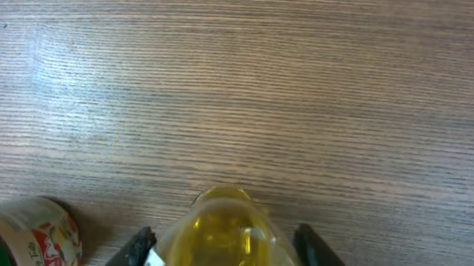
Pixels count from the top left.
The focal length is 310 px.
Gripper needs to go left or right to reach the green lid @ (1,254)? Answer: left
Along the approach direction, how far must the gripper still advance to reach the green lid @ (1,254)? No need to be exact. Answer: about 27 mm
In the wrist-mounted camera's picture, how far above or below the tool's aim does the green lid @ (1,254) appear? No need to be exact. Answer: 35 mm down
